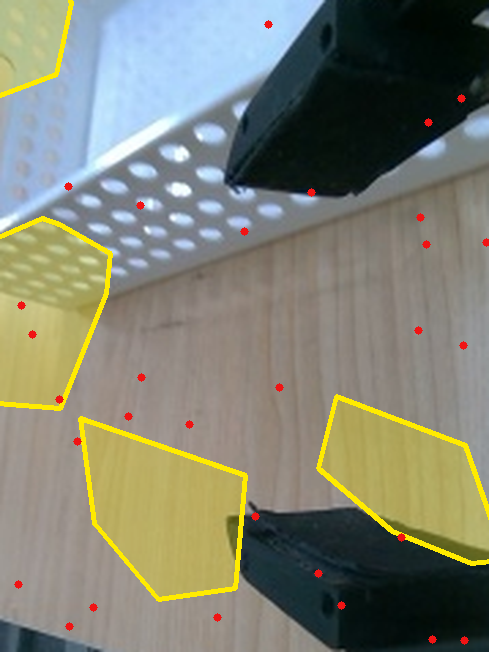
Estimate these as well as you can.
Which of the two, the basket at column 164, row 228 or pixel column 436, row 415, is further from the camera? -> basket at column 164, row 228
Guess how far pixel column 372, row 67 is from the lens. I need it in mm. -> 76
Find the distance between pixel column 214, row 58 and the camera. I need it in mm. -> 308
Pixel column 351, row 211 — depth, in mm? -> 225
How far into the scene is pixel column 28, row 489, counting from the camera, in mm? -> 321
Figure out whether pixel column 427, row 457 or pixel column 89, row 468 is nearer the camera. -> pixel column 427, row 457
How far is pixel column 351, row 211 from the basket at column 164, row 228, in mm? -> 69
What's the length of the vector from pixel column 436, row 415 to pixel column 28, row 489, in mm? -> 238
